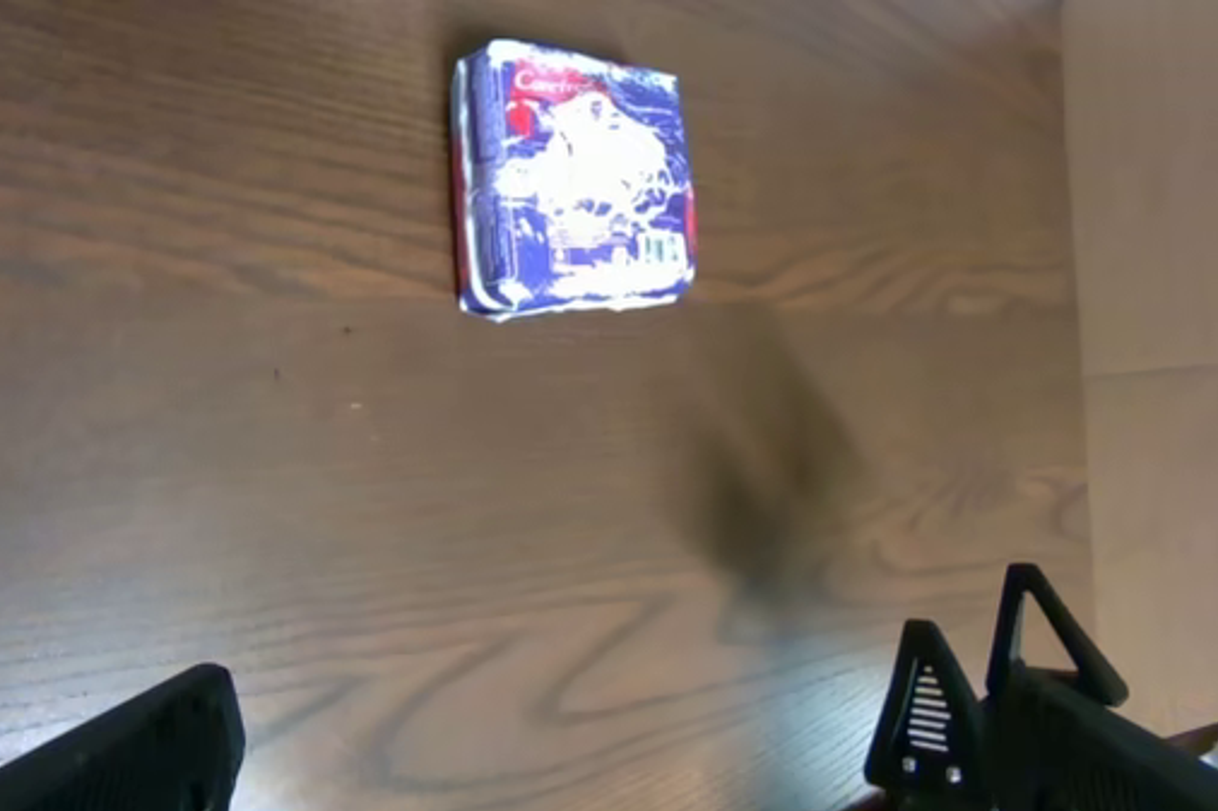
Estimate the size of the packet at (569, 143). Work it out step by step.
True span ≈ 12.4 cm
Opposite edges: (566, 51), (577, 308)
Span in the image = √((577 - 566)² + (308 - 51)²) = 257 px
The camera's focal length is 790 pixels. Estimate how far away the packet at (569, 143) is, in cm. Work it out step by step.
Distance = focal length · true span / span in the image = 790 · 12.4 / 257 = 38.1 cm
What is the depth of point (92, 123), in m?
0.307
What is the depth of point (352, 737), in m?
0.364
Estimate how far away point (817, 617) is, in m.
0.570
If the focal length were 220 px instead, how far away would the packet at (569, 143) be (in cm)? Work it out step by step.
Distance = focal length · true span / span in the image = 220 · 12.4 / 257 = 10.6 cm
